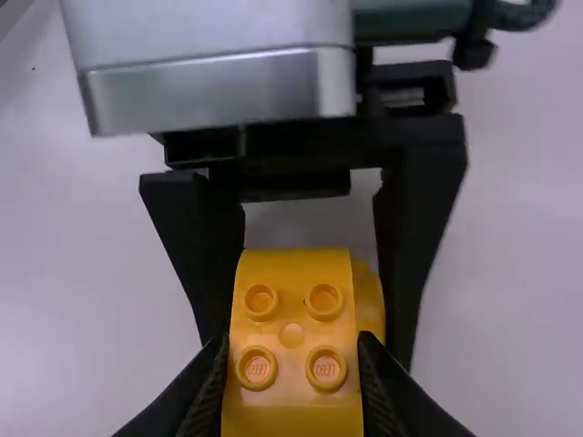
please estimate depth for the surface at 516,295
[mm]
About 155 millimeters from the camera.
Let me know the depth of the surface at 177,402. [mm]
60 millimeters.
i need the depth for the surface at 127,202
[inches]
Maybe 8.1 inches.
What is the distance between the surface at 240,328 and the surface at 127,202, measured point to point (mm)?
About 145 millimeters, straight-line.
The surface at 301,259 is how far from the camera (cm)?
Depth: 10.5 centimeters.
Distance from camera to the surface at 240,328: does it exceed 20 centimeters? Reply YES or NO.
NO.
